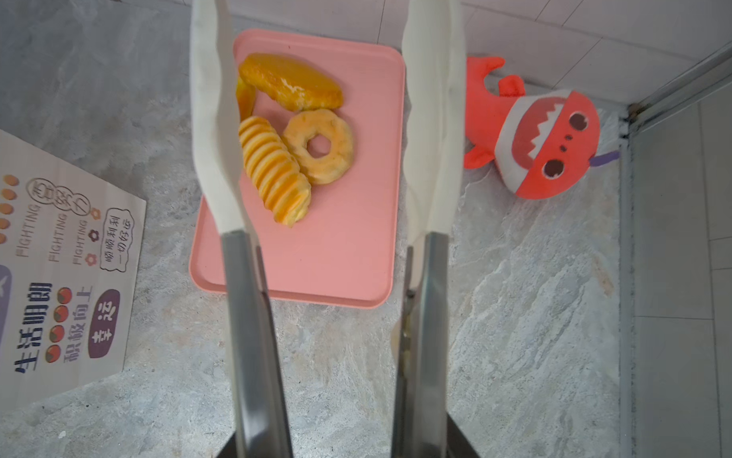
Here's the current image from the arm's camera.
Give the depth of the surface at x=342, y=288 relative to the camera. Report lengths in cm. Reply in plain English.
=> In camera coordinates, the surface at x=342, y=288 has a depth of 35.7 cm.
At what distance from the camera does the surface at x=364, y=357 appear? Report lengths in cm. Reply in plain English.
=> Relative to the camera, the surface at x=364, y=357 sits at a depth of 34.4 cm.
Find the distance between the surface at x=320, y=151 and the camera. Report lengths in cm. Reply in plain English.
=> Relative to the camera, the surface at x=320, y=151 sits at a depth of 39.3 cm.
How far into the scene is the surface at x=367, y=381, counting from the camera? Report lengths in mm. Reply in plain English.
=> The estimated depth of the surface at x=367, y=381 from the camera is 337 mm.
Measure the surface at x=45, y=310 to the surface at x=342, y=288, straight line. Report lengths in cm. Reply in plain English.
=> The surface at x=45, y=310 and the surface at x=342, y=288 are 29.5 cm apart.
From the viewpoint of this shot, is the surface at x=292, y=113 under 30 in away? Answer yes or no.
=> yes
